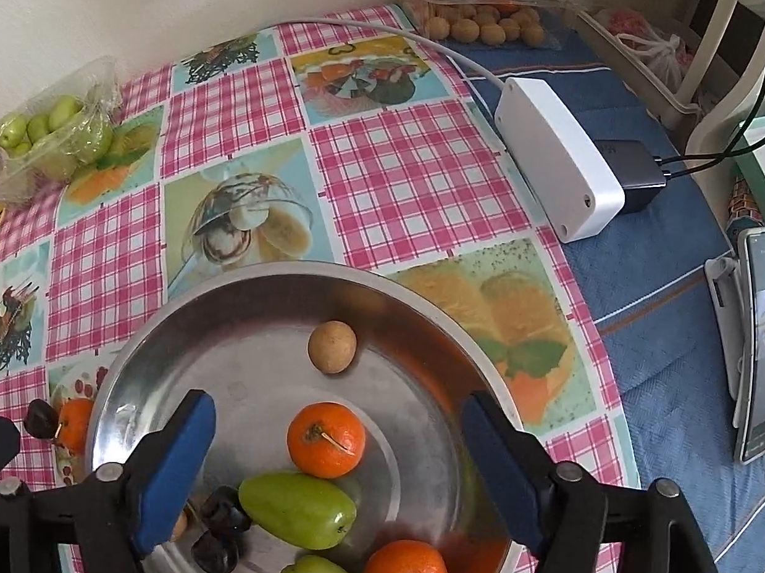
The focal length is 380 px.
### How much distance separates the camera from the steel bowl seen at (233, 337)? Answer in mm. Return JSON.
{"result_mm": 212}

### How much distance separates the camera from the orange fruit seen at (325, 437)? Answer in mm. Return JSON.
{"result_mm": 157}

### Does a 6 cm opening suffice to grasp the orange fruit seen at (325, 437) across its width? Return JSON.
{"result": true}

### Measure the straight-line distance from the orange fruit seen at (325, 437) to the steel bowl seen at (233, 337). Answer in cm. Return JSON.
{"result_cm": 8.6}

